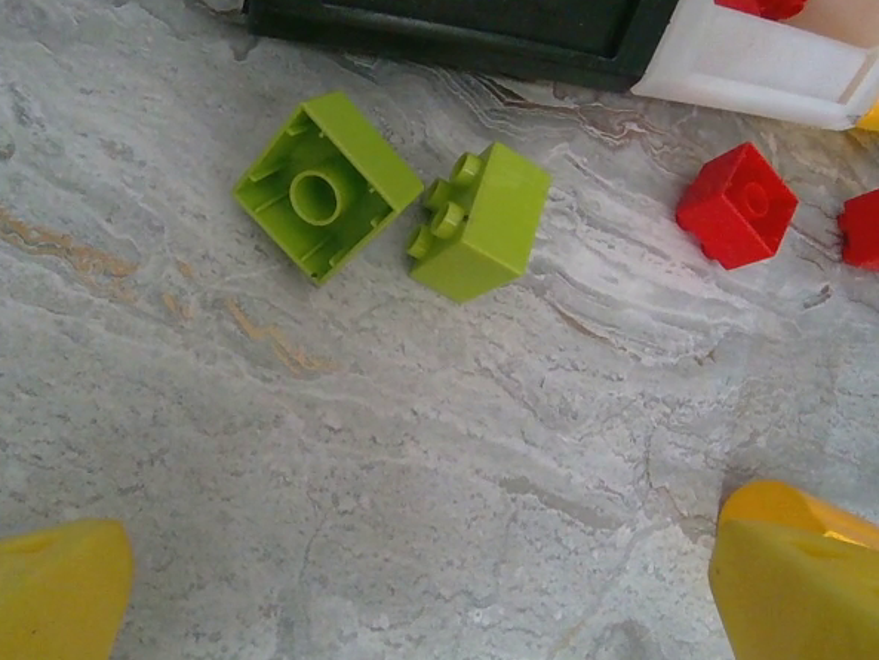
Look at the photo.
**Question:** In this wrist-cam shot, should you move up or down to point straight at the red lego near <738, 206>? Reply in plain English.
**Answer:** For the jaws to point directly at the red lego near <738, 206>, the camera frame direction is up.

**Question:** In this wrist-cam shot, should you move up or down to point straight at the green lego near <326, 186>? Reply in plain English.
**Answer:** For the jaws to point directly at the green lego near <326, 186>, the camera frame direction is up.

**Question:** Does reaching the green lego near <326, 186> mean moving the hand left or right? Reply in plain English.
**Answer:** To grasp the green lego near <326, 186>, the jaws have to slide left.

**Question:** Tell me the sideways offset of the red lego near <738, 206> relative to the end effector. In mm, please. Reply in plain English.
**Answer:** Lining my fingers up with the red lego near <738, 206> takes a sideways move of 114 mm to the right.

**Question:** How much reach is still needed along the approach axis to get level with the red lego near <738, 206> (mm)? Reply in plain English.
**Answer:** The approach-axis offset between the TCP and the red lego near <738, 206> is 138 mm.

